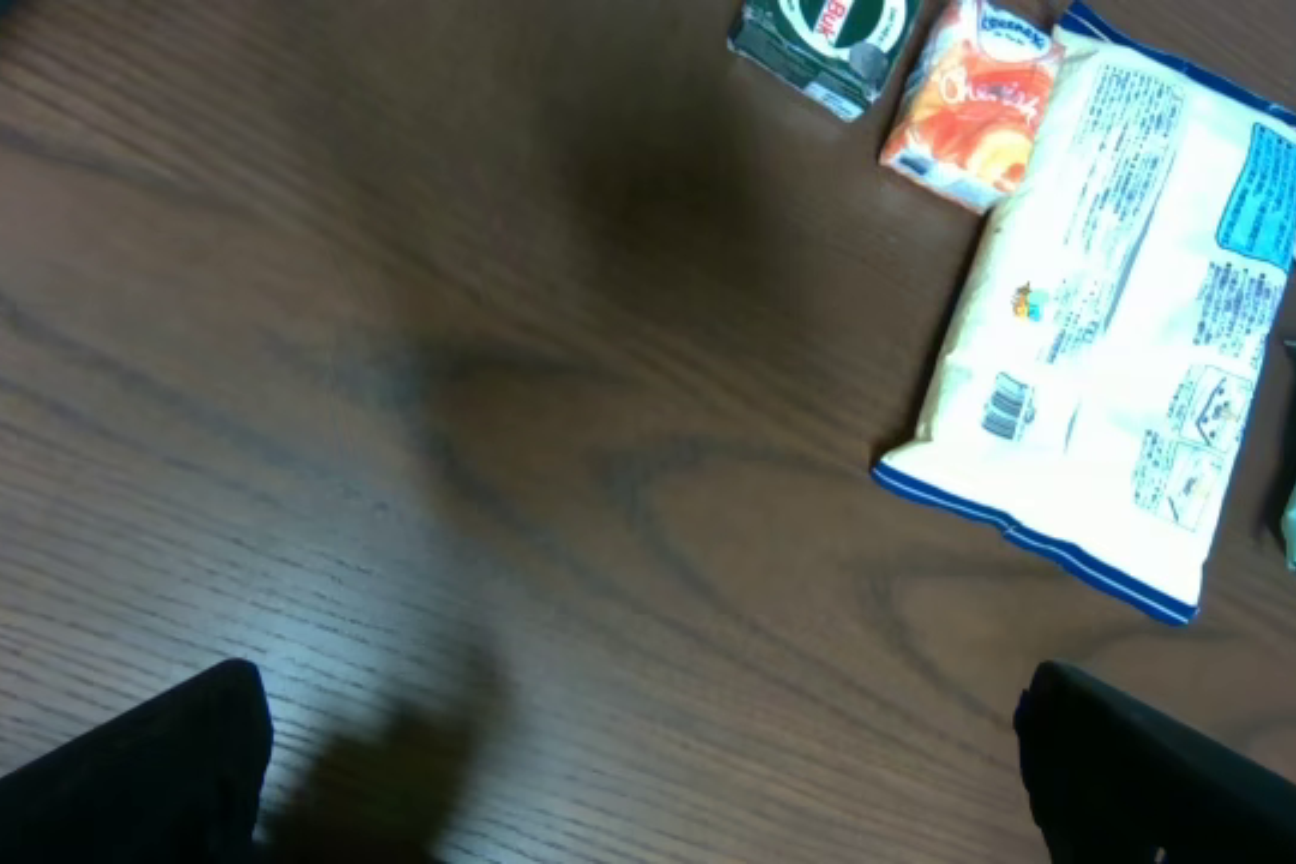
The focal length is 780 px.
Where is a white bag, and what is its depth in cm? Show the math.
Pixel: (1071, 447)
Edge pixels: (980, 253), (1258, 367)
Apparent size = √((1258 - 980)² + (367 - 253)²) = 300 px
True size ≈ 11.5 cm
Distance = focal length · true size / apparent size = 780 · 11.5 / 300 = 29.9 cm
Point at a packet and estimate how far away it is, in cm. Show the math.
Pixel: (980, 82)
Edge pixels: (912, 74), (1036, 132)
Apparent size = √((1036 - 912)² + (132 - 74)²) = 137 px
True size ≈ 5.3 cm
Distance = focal length · true size / apparent size = 780 · 5.3 / 137 = 30.2 cm
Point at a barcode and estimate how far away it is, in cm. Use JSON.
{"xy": [1006, 411], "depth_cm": 29.5}
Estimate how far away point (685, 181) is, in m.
0.30
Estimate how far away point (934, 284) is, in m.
0.33
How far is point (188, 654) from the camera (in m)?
0.25
